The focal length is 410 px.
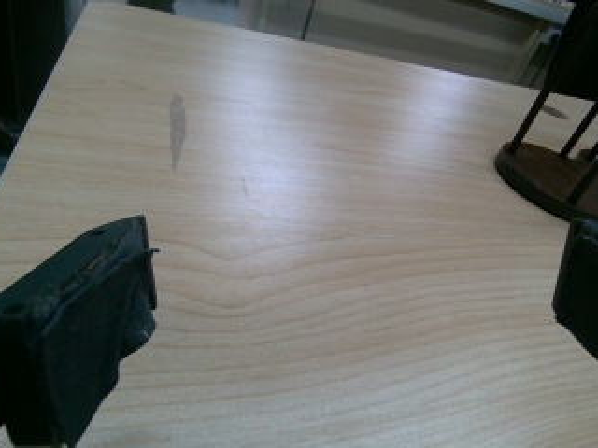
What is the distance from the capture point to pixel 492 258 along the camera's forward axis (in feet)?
0.73

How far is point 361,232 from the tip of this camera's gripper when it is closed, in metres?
0.10

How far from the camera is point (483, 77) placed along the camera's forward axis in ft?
5.95

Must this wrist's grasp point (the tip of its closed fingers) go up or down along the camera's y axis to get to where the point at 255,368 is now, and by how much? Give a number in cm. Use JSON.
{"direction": "down", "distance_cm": 4.2}

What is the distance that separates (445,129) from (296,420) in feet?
1.02

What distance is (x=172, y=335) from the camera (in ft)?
0.46

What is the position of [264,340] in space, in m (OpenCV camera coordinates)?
(-0.012, 0.042, 0.148)

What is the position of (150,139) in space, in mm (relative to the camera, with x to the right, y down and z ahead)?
(-84, -48, 232)

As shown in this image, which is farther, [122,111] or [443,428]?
[122,111]

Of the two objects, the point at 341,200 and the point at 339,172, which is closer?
the point at 341,200

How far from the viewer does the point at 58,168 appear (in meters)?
0.19

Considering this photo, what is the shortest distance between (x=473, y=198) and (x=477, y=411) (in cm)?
16.4

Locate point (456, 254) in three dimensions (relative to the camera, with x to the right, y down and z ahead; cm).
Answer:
(8.6, 1.7, 21.7)

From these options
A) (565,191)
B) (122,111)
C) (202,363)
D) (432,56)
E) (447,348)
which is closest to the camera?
(202,363)

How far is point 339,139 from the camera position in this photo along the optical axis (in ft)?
0.96

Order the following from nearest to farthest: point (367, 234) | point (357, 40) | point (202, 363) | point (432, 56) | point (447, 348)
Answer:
1. point (202, 363)
2. point (447, 348)
3. point (367, 234)
4. point (357, 40)
5. point (432, 56)

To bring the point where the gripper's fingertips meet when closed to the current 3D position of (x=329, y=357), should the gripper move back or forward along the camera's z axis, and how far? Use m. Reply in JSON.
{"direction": "forward", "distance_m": 0.035}

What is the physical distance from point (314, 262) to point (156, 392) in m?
0.09

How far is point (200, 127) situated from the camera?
257 millimetres

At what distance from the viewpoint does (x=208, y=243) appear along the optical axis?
179 mm

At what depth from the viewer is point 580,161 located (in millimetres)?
350

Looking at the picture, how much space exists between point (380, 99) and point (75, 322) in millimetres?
361

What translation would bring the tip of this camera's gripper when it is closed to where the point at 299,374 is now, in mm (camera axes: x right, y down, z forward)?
(-13, 44, 27)

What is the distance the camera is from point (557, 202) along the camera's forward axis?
0.914 ft

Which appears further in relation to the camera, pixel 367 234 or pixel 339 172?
pixel 339 172

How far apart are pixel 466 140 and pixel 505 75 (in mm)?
1797

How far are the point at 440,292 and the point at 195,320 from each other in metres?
0.11
